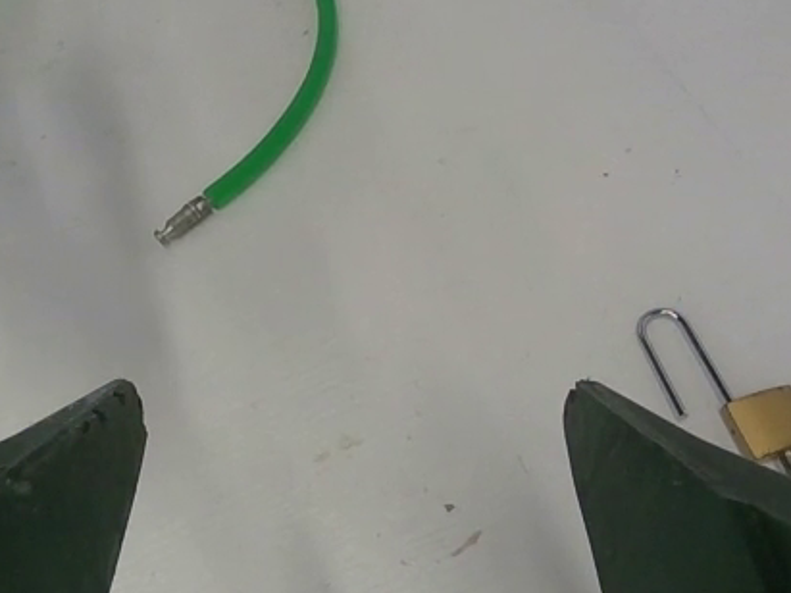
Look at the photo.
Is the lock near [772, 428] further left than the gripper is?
No.

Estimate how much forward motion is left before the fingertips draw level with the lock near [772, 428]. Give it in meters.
0.074 m.

